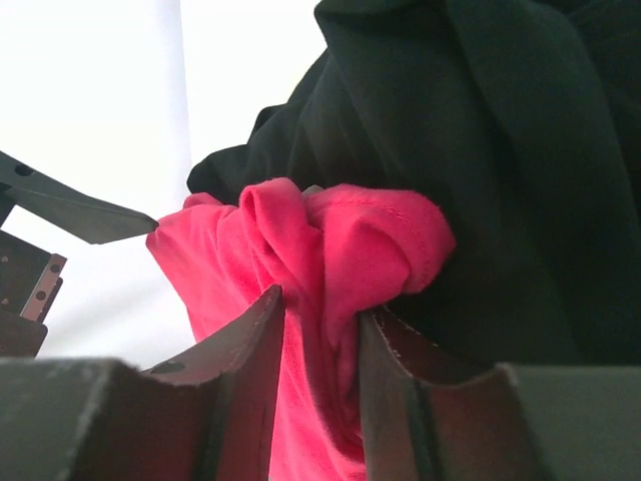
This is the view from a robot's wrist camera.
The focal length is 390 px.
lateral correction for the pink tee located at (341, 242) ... 7 millimetres to the right
